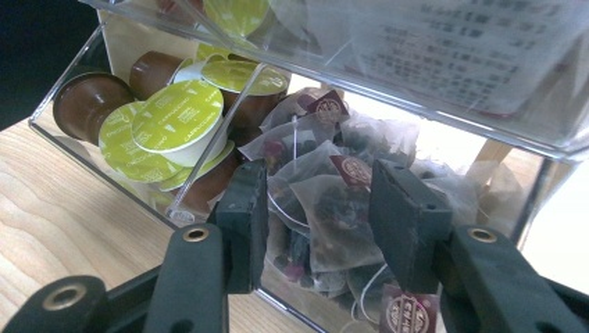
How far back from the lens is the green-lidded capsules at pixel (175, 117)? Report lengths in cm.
16.3
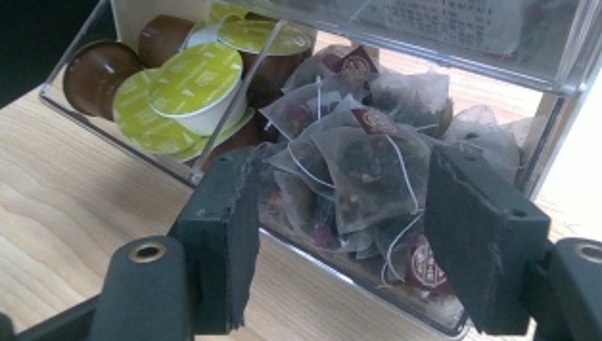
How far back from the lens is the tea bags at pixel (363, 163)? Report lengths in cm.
17.5
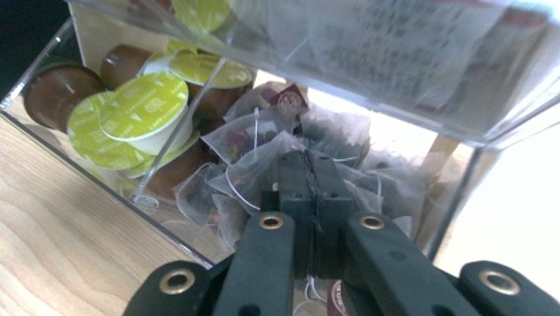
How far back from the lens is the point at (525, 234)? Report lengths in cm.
22.0
